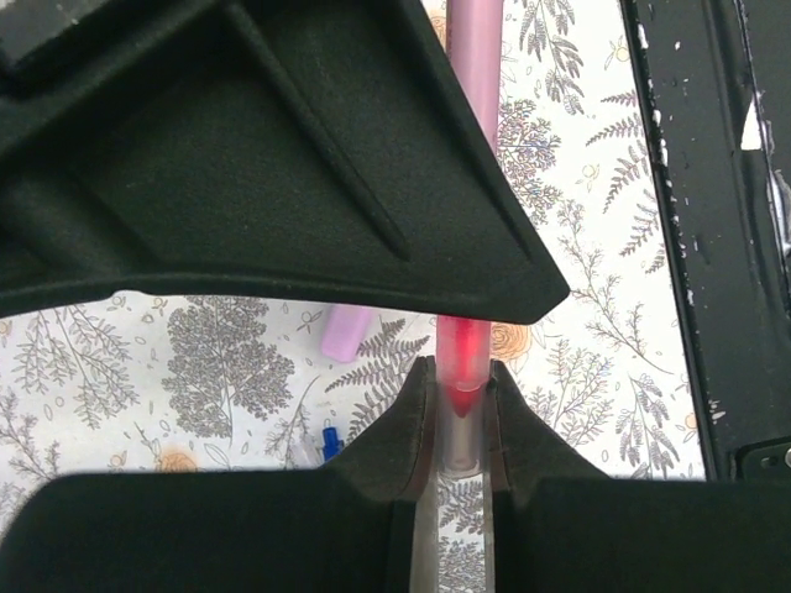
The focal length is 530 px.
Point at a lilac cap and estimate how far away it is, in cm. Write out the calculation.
Pixel: (346, 331)
Edges: (326, 323), (363, 338)
Size in the image = sqrt((363 - 326)^2 + (338 - 323)^2) = 40 px
True size: about 2.4 cm
Distance = focal length * true size / size in the image = 530 * 2.4 / 40 = 31.8 cm
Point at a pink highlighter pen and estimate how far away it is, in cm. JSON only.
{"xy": [476, 74], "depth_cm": 10.3}
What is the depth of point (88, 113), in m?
0.069
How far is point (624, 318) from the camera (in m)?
0.339
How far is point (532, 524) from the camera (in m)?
0.047
